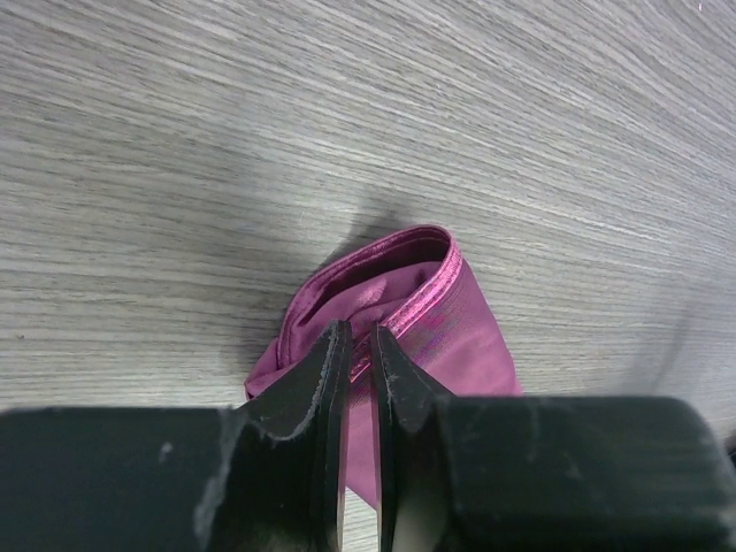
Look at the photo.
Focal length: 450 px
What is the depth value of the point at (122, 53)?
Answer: about 111 millimeters
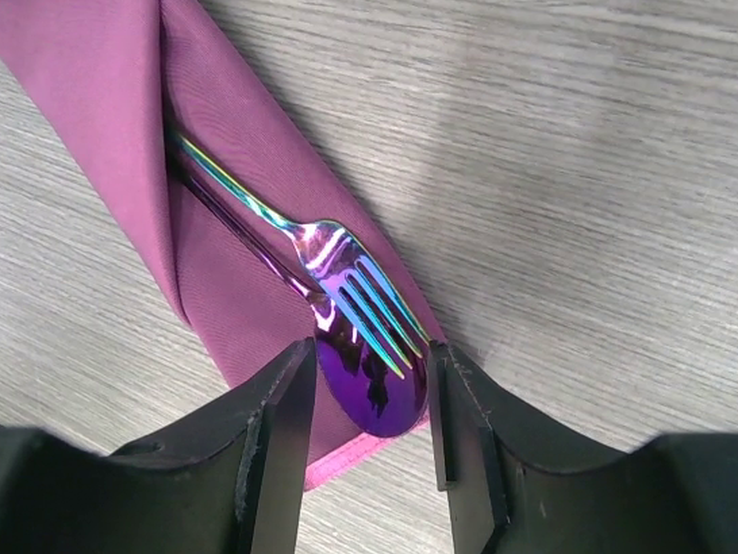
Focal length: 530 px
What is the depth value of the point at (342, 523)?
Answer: about 236 millimeters
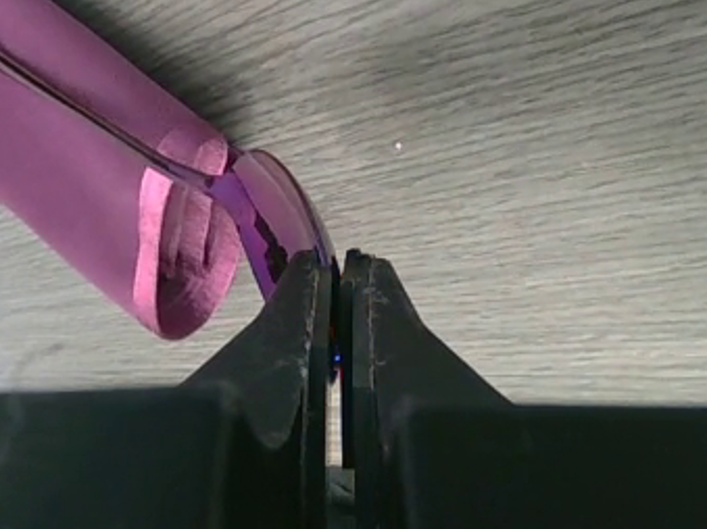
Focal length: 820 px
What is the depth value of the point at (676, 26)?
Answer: about 144 millimeters
